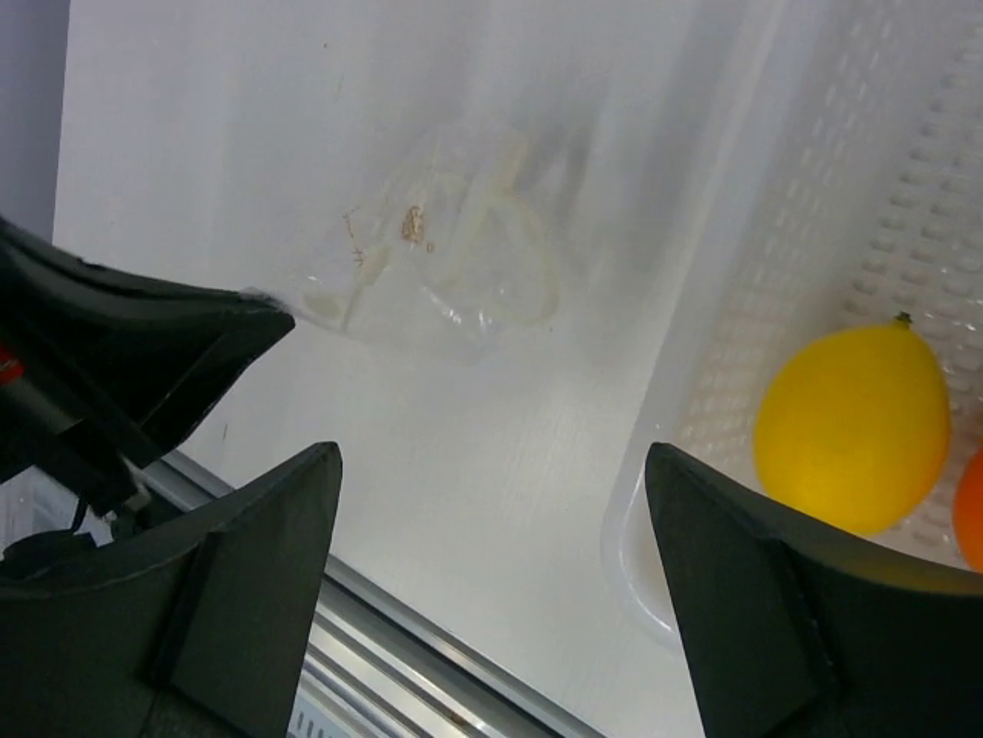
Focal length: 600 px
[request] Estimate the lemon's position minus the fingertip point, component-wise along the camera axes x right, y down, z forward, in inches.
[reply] [5.2, 0.0, 2.7]
